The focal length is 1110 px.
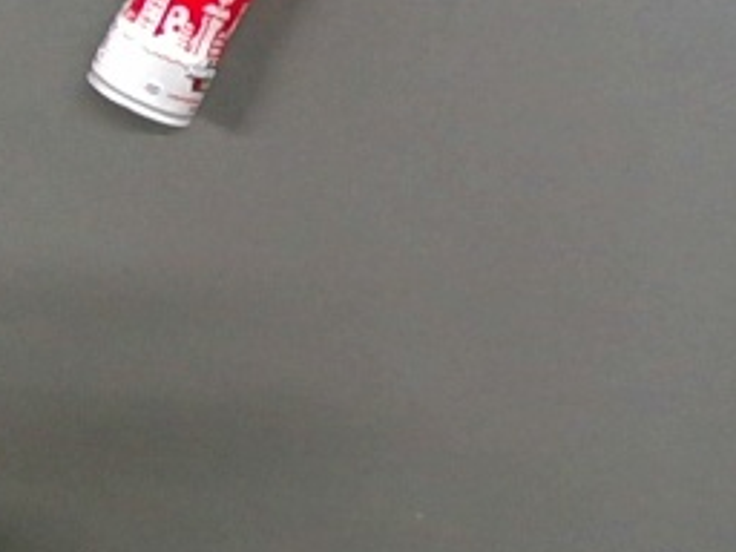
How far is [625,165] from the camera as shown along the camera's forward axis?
0.542m

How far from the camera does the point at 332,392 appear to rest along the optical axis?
0.581 metres

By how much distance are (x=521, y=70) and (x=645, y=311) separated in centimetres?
13.8

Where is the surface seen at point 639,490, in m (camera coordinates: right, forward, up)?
(0.142, 0.585, -0.111)

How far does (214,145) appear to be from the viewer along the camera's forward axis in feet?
1.808

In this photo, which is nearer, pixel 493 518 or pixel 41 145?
pixel 41 145

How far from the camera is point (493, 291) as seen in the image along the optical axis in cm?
56.2

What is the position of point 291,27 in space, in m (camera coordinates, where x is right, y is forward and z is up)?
(-0.037, 0.534, 0.121)

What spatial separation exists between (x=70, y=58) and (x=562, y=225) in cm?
25.7

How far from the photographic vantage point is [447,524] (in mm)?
596

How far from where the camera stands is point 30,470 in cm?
60.1

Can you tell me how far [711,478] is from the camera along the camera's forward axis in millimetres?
581

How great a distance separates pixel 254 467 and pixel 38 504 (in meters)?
0.119

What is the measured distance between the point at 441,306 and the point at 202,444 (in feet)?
0.480

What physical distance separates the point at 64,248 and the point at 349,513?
0.667ft

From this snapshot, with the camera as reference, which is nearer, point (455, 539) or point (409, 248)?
point (409, 248)

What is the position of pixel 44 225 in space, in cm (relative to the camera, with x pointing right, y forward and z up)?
(-16.4, 56.6, 2.6)

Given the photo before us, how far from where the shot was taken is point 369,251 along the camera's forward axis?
561 mm

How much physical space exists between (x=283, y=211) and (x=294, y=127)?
0.140ft

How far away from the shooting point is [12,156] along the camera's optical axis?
558 millimetres
